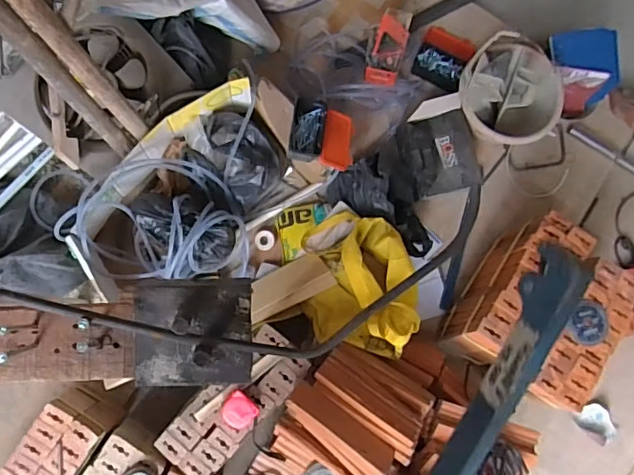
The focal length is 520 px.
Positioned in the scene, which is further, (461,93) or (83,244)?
(461,93)

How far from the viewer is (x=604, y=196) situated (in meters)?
1.53

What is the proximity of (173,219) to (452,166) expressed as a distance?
2.388 feet

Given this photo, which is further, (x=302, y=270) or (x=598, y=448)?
(x=598, y=448)

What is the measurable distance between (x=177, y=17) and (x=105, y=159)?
1.249 ft

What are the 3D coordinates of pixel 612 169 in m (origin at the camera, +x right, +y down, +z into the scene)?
(0.803, -0.187, 1.531)

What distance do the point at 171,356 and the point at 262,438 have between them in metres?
0.95

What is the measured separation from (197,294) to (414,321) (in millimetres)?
838

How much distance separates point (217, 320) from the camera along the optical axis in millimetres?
403

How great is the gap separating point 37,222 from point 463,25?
1.25 m

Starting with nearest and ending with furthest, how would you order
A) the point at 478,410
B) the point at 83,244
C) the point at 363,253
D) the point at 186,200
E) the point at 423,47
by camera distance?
the point at 478,410, the point at 83,244, the point at 186,200, the point at 363,253, the point at 423,47

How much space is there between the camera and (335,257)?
1299 millimetres

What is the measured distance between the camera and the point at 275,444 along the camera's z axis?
1.12 meters

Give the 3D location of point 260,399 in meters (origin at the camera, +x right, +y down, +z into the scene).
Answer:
(-0.125, 0.346, 1.103)

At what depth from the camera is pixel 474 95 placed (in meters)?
1.38

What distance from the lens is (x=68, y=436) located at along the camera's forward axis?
1.03 metres

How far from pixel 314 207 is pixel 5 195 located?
77.9cm

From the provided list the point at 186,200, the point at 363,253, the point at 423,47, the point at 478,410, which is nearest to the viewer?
the point at 478,410

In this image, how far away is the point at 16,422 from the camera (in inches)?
47.01

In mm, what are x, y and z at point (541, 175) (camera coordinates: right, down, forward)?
(600, -168, 1492)

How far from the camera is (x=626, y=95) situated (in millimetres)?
1549

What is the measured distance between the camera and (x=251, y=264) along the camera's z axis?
1376 mm
